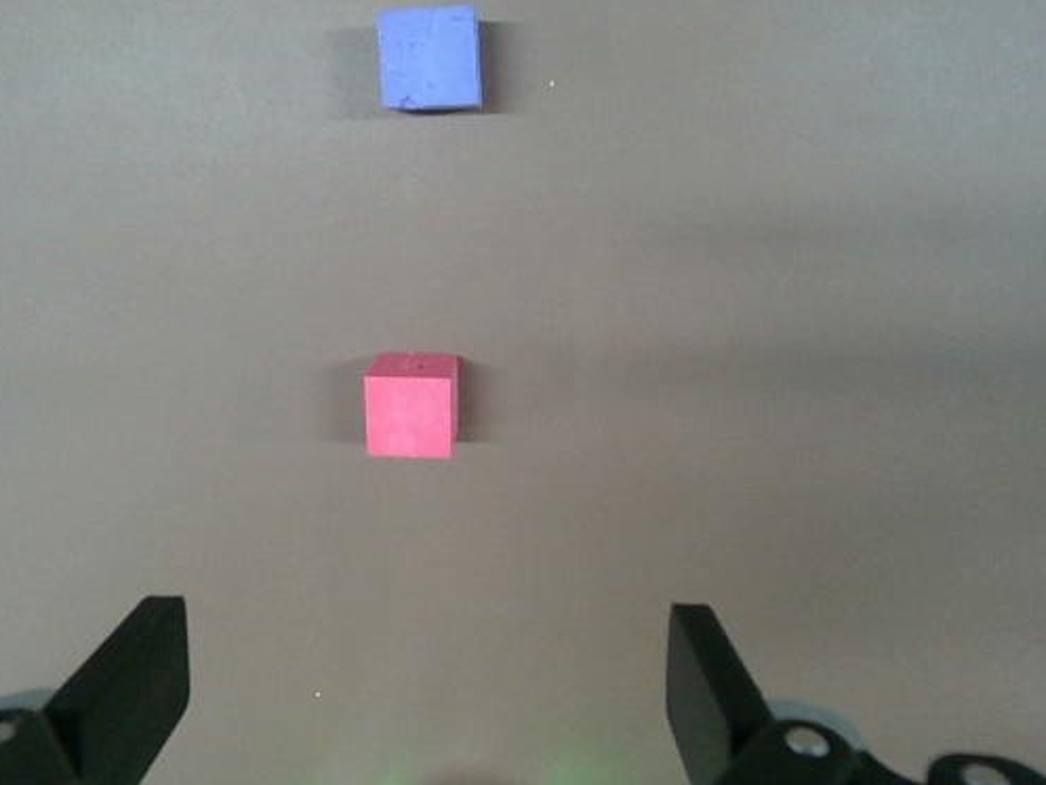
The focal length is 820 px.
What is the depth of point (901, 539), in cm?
63.6
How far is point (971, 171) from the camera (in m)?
0.565
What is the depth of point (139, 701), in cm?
12.9
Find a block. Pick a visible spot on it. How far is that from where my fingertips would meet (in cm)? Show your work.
Where the fingertips would meet: pixel (428, 649), depth ≈ 16.4 cm
Block: pixel (428, 43), depth ≈ 50.8 cm
Forward = object depth - fingertip depth = 50.8 - 16.4 = 34.4 cm
Right of the fingertips ≈ -2.2 cm
Down from the fingertips ≈ -24.8 cm
Total distance = √(forward² + right² + down²) = √(34.4² + (-2.2)² + (-24.8)²) = 42.5 cm
